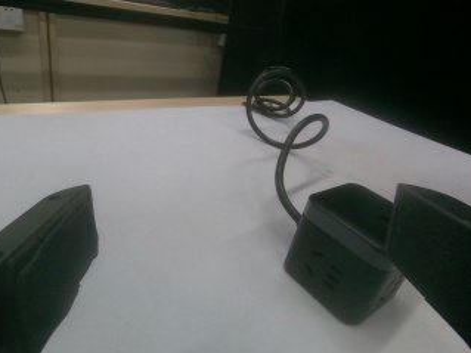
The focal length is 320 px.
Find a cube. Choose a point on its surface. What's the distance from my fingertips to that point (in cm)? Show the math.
Where the fingertips would meet: pixel (237, 198), depth ≈ 11.4 cm
Cube: pixel (340, 251), depth ≈ 18.1 cm
Ahead = object depth - fingertip depth = 18.1 - 11.4 = 6.7 cm
Right of the fingertips ≈ 6.4 cm
Down from the fingertips ≈ 3.4 cm
Total distance = √(ahead² + right² + down²) = √(6.7² + 6.4² + 3.4²) = 9.9 cm
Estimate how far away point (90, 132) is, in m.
0.35
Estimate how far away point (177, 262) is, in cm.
21.0
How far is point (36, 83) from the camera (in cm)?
128.0
